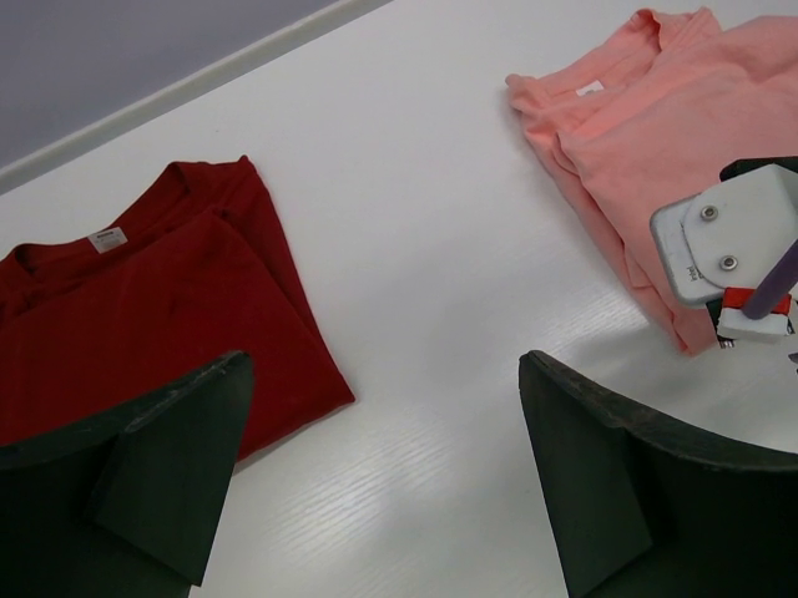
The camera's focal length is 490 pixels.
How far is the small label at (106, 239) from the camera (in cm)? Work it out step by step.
True size: about 2.6 cm
Edges: (93, 245), (123, 232)
Apparent size = sqrt((123 - 93)^2 + (245 - 232)^2) = 33 px
Depth = focal length * true size / apparent size = 490 * 2.6 / 33 = 38.6 cm
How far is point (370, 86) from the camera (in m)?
0.464
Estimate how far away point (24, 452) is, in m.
0.075
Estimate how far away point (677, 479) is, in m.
0.065
